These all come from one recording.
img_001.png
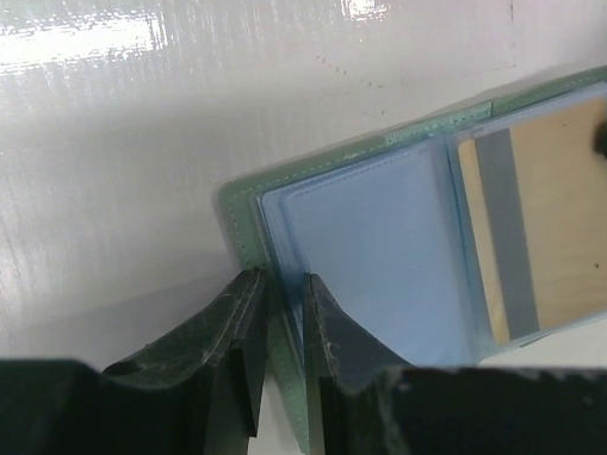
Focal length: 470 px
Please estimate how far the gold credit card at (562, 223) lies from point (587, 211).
Around 1.2 centimeters.
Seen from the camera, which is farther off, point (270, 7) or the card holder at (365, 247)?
The card holder at (365, 247).
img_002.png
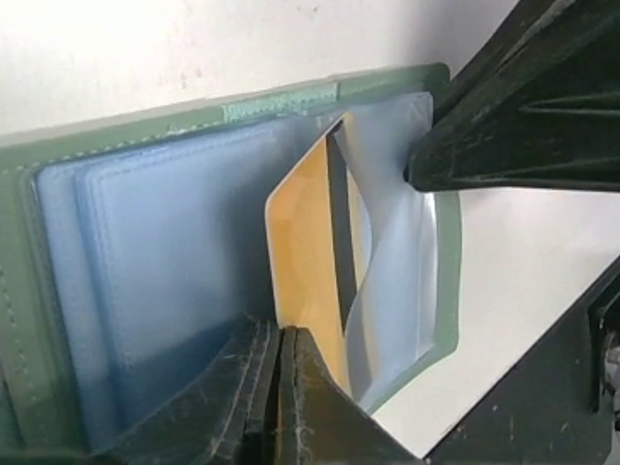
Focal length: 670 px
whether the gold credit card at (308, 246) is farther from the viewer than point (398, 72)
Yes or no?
No.
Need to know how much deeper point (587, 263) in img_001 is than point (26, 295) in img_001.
Around 6.3 centimeters.
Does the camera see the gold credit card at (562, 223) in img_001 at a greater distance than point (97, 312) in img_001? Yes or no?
Yes.
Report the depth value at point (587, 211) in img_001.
Around 18.3 centimeters.
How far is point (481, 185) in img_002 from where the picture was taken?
Around 19.8 centimeters.
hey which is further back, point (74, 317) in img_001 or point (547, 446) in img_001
Point (74, 317) in img_001.
